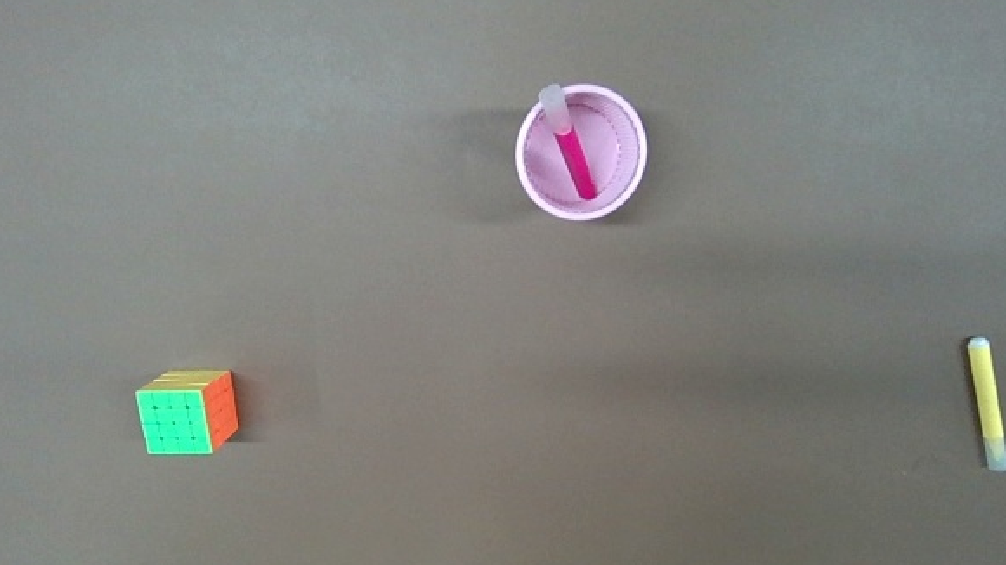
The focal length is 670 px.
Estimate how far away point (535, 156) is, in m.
0.549
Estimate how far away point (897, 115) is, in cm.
53.3
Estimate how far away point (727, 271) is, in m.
0.577
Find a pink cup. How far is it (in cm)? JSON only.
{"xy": [607, 123], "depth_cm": 52.3}
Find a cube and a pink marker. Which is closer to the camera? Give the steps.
Cube: pixel (188, 408), depth ≈ 57.4 cm
Pink marker: pixel (554, 104), depth ≈ 44.0 cm
Compare the depths: 44.0 < 57.4
Closer: pink marker
